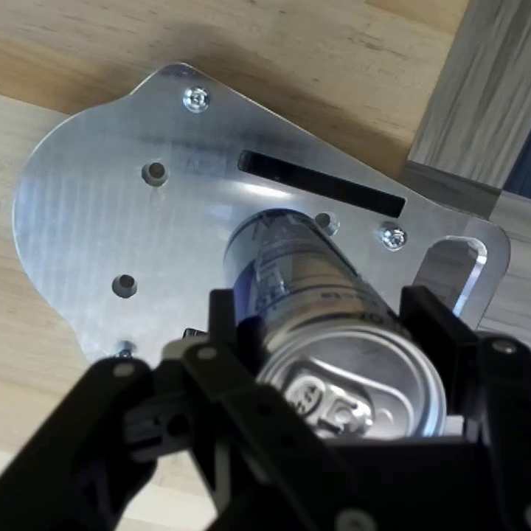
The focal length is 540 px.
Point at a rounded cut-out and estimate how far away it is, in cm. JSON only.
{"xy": [442, 270], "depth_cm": 32.4}
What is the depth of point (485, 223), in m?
0.316
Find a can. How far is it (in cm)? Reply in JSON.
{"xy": [301, 276], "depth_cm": 15.9}
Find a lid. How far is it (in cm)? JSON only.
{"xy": [389, 375], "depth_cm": 13.1}
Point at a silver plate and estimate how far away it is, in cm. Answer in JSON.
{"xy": [90, 214], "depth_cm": 30.3}
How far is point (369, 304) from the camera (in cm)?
14.3
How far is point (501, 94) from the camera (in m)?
1.004
